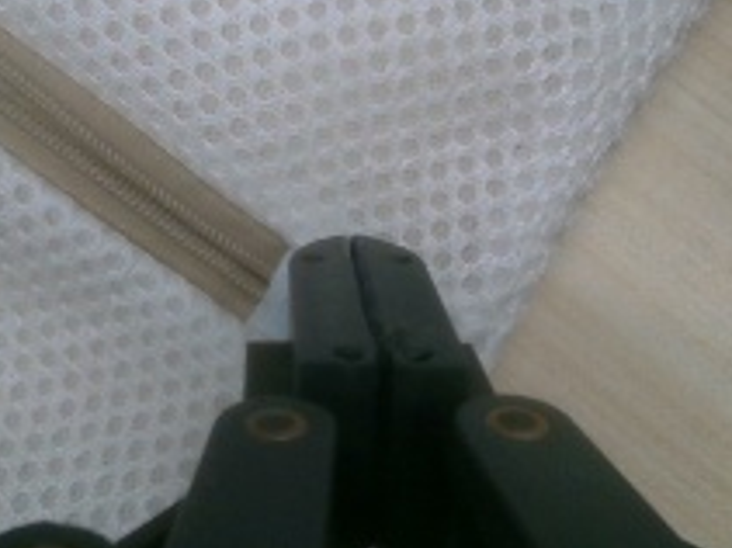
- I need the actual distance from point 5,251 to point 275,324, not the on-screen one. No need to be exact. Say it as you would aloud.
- forty-five millimetres
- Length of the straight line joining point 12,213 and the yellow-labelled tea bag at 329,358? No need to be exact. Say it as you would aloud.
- not in this picture
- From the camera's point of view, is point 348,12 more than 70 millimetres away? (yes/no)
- yes
